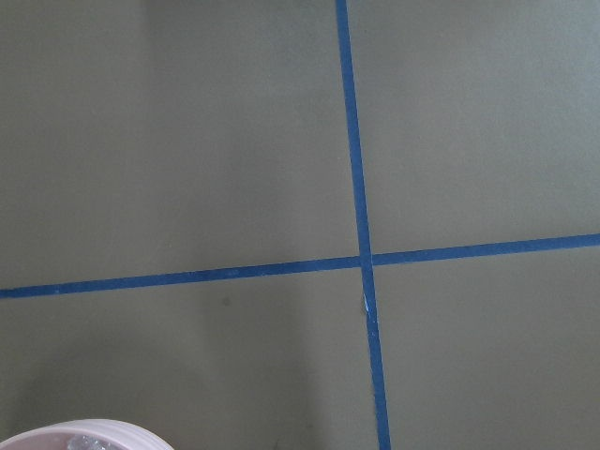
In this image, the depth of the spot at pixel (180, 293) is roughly 15.7 inches.
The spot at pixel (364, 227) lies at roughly 15.3 inches from the camera.
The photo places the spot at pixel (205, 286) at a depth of 15.6 inches.
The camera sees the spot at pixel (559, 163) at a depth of 14.9 inches.
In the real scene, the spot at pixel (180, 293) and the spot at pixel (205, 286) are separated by 1.0 inches, point to point.
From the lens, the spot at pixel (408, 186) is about 15.3 inches away.
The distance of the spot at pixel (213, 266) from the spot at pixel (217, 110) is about 5.8 inches.
